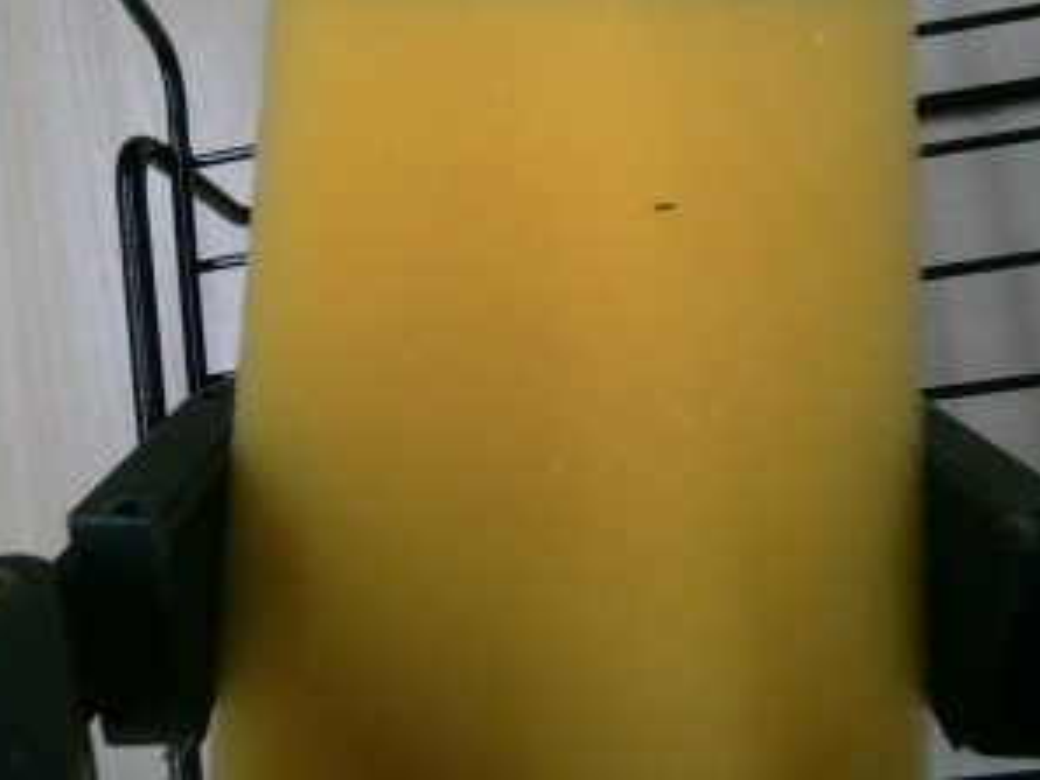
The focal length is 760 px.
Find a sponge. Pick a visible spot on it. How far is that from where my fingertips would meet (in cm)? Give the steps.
Where the fingertips would meet: at (531, 404), depth: about 11.2 cm
Sponge: at (572, 376), depth: about 6.5 cm
Ahead = object depth - fingertip depth = 6.5 - 11.2 = -4.7 cm
Right of the fingertips: about 0.0 cm
Down from the fingertips: about -0.5 cm
Straight-line distance = sqrt(ahead^2 + right^2 + down^2) = sqrt((-4.7)^2 + 0.0^2 + (-0.5)^2) = 4.7 cm
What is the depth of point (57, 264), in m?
0.159
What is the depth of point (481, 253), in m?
0.066
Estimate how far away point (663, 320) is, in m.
0.065
